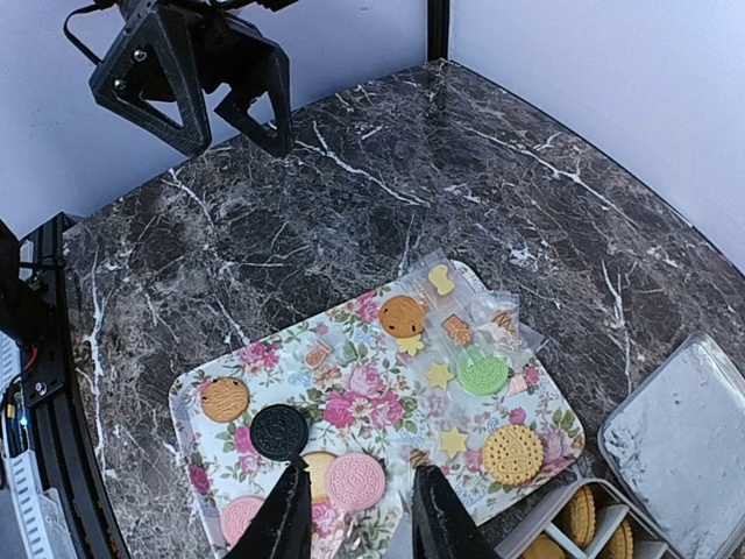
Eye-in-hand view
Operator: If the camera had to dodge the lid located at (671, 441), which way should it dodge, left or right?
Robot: Left
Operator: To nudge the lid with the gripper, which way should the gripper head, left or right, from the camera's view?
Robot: Right
